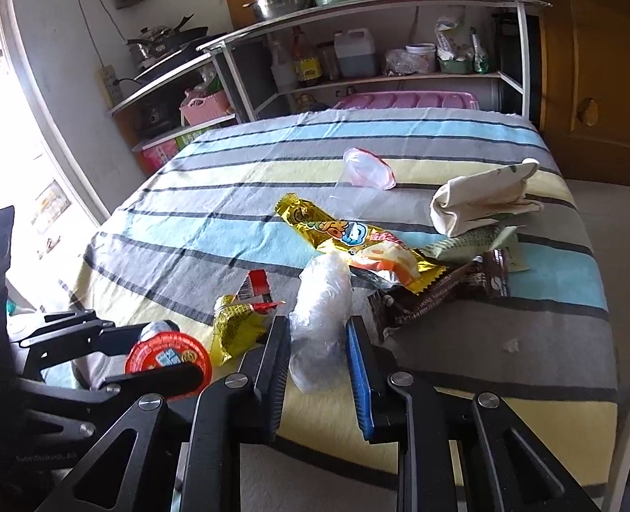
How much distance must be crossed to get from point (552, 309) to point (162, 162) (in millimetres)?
1562

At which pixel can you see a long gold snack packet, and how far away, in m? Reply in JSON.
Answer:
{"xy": [354, 239], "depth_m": 0.177}

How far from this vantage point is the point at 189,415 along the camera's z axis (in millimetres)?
68

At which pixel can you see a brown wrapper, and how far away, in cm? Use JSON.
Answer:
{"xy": [439, 295], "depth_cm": 13.4}

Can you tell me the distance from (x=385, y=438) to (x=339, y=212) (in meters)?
0.182

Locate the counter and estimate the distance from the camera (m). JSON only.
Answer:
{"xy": [481, 351], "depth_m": 0.121}

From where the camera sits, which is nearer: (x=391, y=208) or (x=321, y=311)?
(x=321, y=311)

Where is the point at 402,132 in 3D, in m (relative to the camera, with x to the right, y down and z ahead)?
(0.103, -0.145, 0.305)

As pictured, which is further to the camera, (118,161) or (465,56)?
(118,161)

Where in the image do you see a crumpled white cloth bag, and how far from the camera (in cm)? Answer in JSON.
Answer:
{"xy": [481, 202], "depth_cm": 15.2}

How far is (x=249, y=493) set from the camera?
100 mm

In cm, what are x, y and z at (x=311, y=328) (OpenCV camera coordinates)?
(-0.1, 2.9, 11.4)

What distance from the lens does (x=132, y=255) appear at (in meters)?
0.275

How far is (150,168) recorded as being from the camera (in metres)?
1.303

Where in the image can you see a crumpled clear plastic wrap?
(322, 319)

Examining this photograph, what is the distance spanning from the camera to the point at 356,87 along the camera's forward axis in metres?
1.103

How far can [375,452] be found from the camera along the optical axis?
104 millimetres

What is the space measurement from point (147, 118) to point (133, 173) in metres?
0.297

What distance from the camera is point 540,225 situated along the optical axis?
15.9 centimetres

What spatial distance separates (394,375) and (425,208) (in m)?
0.155

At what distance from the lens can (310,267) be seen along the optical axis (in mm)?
150

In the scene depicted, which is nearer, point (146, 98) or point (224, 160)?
point (224, 160)
